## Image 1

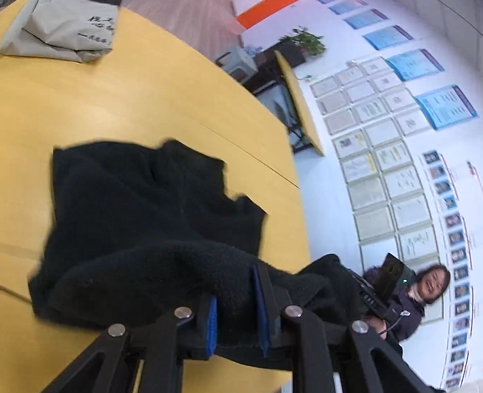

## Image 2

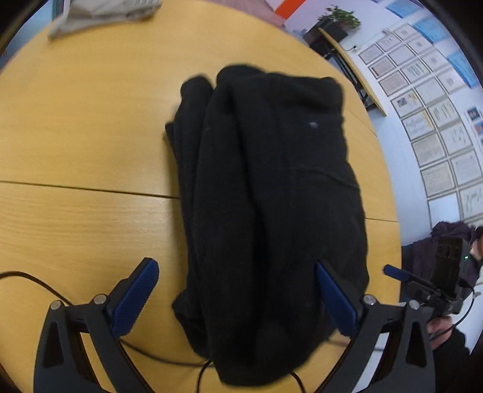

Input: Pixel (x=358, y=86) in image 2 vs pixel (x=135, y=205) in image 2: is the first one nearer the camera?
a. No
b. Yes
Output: a.
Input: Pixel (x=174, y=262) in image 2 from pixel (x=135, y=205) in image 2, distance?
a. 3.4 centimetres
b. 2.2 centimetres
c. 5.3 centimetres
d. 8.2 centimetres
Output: d.
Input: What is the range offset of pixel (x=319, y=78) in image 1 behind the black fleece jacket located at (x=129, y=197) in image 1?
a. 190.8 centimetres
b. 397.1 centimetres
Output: a.
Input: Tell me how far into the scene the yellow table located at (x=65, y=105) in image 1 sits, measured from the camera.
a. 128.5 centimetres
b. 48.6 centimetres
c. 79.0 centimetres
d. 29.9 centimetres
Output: d.
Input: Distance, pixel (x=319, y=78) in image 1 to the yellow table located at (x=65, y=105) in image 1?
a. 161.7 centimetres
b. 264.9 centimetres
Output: b.
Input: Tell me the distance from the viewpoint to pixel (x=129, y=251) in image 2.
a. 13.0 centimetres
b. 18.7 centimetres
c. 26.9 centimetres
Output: b.
